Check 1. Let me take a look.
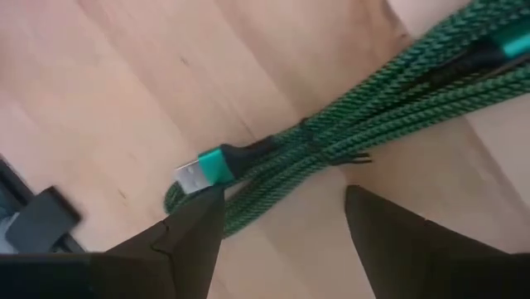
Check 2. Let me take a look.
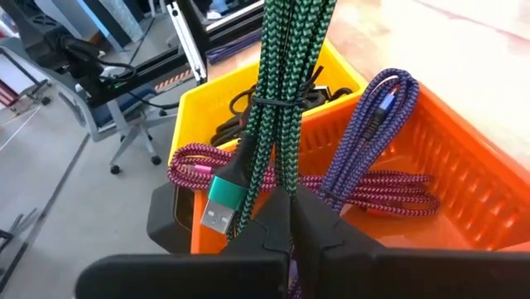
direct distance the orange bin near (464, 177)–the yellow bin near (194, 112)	223 millimetres.
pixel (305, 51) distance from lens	91 millimetres.
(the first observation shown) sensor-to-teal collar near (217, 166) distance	108 millimetres.
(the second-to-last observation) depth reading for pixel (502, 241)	103 millimetres.
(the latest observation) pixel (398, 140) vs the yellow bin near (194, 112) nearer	Pixel (398, 140).
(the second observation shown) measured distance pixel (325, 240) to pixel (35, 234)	2511 millimetres.
